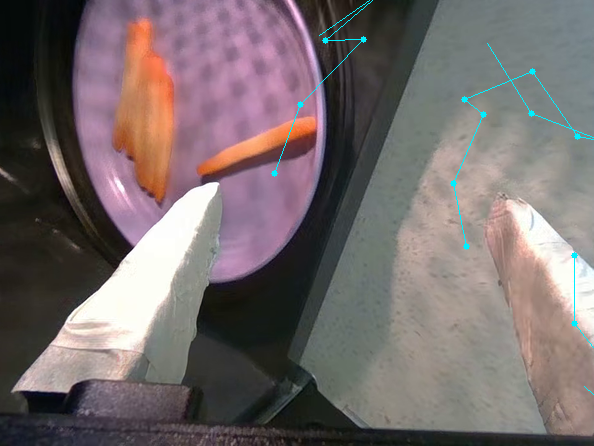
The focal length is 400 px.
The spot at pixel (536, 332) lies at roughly 3.7 inches from the camera.
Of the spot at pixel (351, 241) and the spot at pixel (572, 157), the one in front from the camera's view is the spot at pixel (572, 157).
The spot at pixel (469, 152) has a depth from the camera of 8.9 inches.
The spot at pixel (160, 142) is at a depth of 11.1 inches.
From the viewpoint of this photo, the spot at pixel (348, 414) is 12.1 inches away.
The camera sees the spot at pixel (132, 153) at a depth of 11.6 inches.
